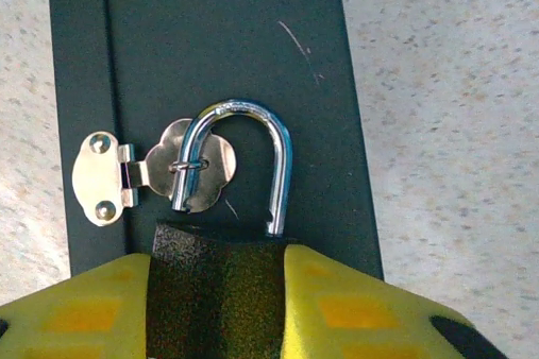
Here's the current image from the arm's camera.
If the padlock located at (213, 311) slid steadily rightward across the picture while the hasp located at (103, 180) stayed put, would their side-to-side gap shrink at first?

no

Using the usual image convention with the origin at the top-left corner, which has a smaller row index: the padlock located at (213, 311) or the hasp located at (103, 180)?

the hasp

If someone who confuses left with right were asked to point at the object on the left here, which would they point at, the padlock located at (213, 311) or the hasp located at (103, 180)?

the padlock

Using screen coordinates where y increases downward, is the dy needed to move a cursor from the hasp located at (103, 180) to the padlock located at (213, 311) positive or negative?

positive

